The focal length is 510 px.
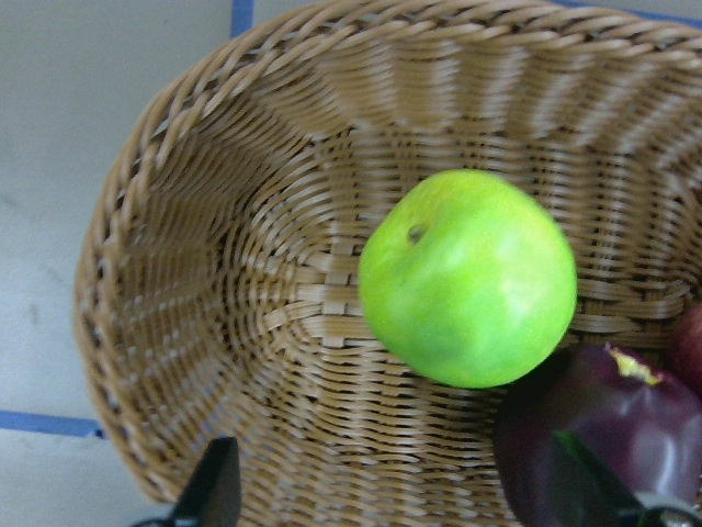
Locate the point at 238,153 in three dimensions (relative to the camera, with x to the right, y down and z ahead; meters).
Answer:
(-0.048, -0.046, 0.214)

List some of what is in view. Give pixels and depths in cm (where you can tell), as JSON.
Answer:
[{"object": "green apple", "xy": [466, 281]}, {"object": "maroon apple", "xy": [615, 428], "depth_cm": 19.1}, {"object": "wicker basket", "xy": [196, 328], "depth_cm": 23.8}]

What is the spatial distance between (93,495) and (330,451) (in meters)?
0.130

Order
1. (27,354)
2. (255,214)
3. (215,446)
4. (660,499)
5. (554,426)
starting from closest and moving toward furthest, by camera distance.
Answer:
(215,446) < (660,499) < (554,426) < (255,214) < (27,354)

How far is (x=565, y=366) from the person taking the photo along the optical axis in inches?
8.46

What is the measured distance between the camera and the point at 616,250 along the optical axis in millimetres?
255

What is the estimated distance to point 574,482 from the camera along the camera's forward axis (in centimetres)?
12.8

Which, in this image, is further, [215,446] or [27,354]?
[27,354]

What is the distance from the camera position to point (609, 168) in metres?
0.250

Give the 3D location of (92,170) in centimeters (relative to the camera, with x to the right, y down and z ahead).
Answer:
(-12.8, -4.6, 25.1)

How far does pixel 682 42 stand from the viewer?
0.187 m

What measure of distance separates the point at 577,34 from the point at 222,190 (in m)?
0.154

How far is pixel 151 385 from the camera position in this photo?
8.16 inches

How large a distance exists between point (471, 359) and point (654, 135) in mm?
142

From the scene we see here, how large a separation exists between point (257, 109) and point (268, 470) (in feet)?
0.541

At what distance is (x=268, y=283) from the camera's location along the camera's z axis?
0.247 metres

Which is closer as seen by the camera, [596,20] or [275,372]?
[596,20]

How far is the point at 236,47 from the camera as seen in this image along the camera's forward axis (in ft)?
0.591
